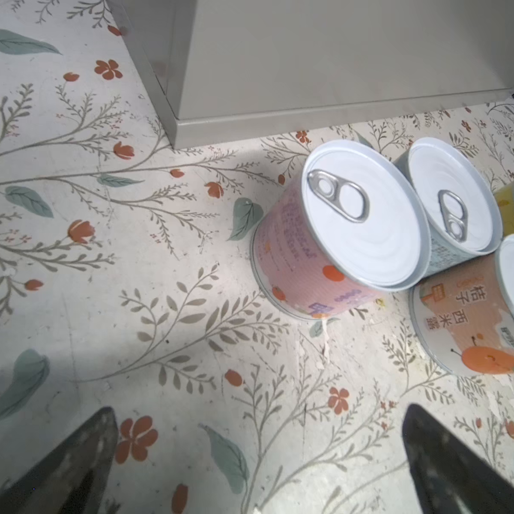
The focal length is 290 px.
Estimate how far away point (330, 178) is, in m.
0.14
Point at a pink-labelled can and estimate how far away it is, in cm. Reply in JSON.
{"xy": [339, 249], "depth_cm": 12.3}
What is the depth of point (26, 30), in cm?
17.4
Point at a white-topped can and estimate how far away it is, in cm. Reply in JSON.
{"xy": [499, 316], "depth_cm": 15.6}
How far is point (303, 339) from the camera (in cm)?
16.8
